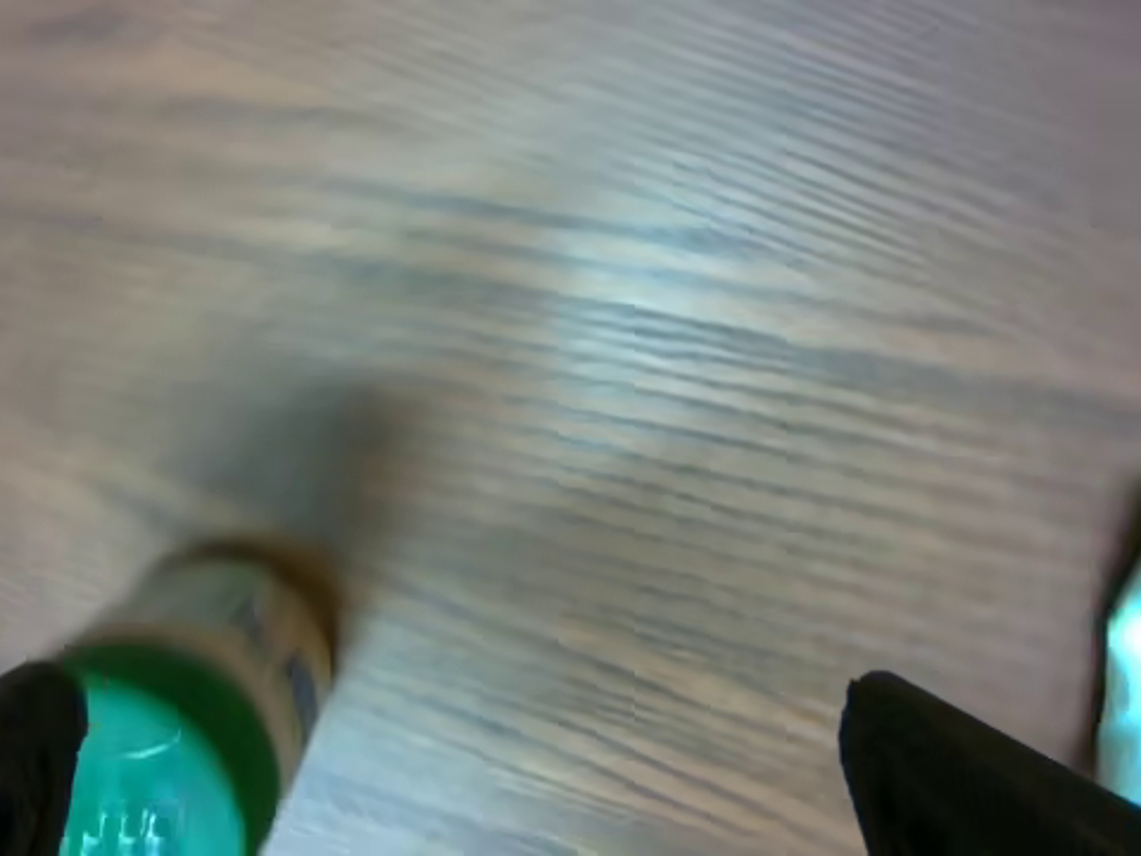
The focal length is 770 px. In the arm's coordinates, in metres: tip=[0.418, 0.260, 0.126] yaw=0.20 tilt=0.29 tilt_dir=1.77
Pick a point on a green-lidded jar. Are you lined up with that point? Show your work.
Green-lidded jar: pixel (200, 664)
Where the gripper would land: (478, 484)
Error right in the image ≈ -0.058 m
Error up in the image ≈ -0.025 m
Image right, in the arm's axes = (cos(yaw), sin(yaw)) = (cos(0.20), sin(0.20)) = (0.980, 0.199)
Image up, in the arm's axes = (-sin(yaw), cos(yaw)) = (-0.199, 0.980)
Move = error right * image right + error up * image up = -0.058 * (0.980, 0.199) + (-0.025) * (-0.199, 0.980) = (-0.052, -0.036) m
Goal = tip + move = (0.418, 0.260) + (-0.052, -0.036) = (0.366, 0.224) m
Distance to move = sqrt((-0.052)^2 + (-0.036)^2) = 0.063 m
Lined up (within 0.02 m)? 0.063 >= 0.02, so no
